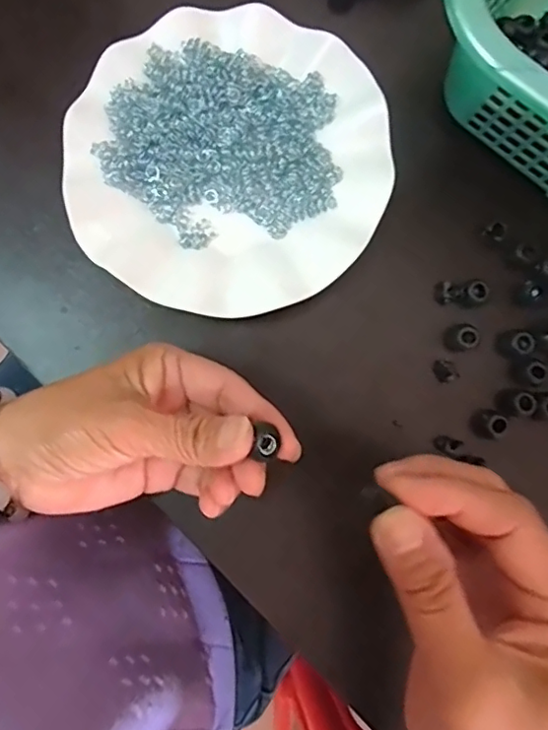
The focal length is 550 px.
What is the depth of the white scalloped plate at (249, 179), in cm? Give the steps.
Opposite edges: (62, 162), (394, 162)
Real size ~ 19.6 cm
Size in the image = 394 - 62 = 332 px
Distance = focal length * real size / size in the image = 550 * 19.6 / 332 = 32.5 cm
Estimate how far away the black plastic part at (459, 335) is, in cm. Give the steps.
Opposite edges: (442, 338), (479, 338)
Real size ~ 2.1 cm
Size in the image = 479 - 442 = 37 px
Distance = focal length * real size / size in the image = 550 * 2.1 / 37 = 31.2 cm
